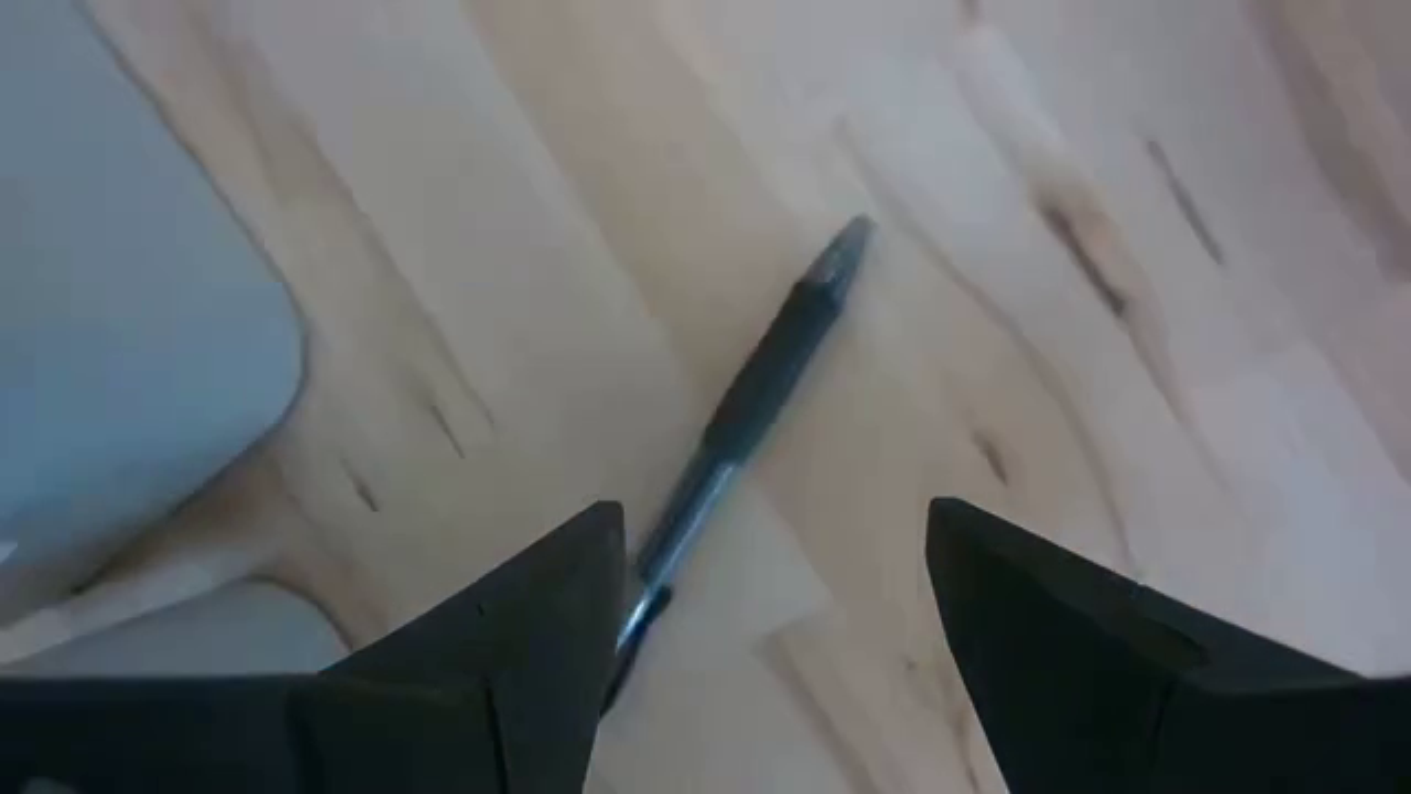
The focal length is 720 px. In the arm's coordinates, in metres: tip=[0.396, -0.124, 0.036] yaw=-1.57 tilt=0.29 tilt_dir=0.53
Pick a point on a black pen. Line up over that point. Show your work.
Black pen: pixel (757, 395)
Where the gripper would land: (789, 463)
Offset right in the picture ≈ -0.007 m
Offset up in the picture ≈ 0.015 m
Picture right, in the arm's axes = (cos(yaw), sin(yaw)) = (cos(-1.57), sin(-1.57)) = (0.001, -1.000)
Picture up, in the arm's axes = (-sin(yaw), cos(yaw)) = (1.000, 0.001)
Move = offset right × picture right + offset up × picture up = -0.007 × (0.001, -1.000) + 0.015 × (1.000, 0.001) = (0.015, 0.007) m
New position = tip + move = (0.396, -0.124) + (0.015, 0.007) = (0.411, -0.117) m
Length of the move = √(0.015² + 0.007²) = 0.017 m
Already lined up (within 0.02 m)? 0.017 < 0.02, so yes
